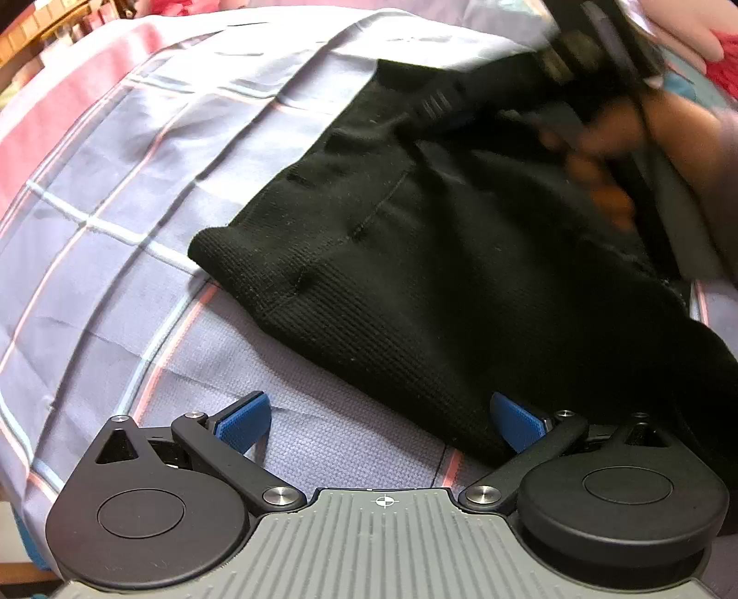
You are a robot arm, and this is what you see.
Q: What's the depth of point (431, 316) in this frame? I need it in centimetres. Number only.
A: 16.8
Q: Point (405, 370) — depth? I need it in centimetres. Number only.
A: 14.4
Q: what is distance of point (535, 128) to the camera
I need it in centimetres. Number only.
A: 22.3
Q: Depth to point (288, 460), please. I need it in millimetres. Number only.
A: 137
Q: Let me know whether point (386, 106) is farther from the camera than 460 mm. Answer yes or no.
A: No
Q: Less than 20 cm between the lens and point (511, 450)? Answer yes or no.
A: Yes
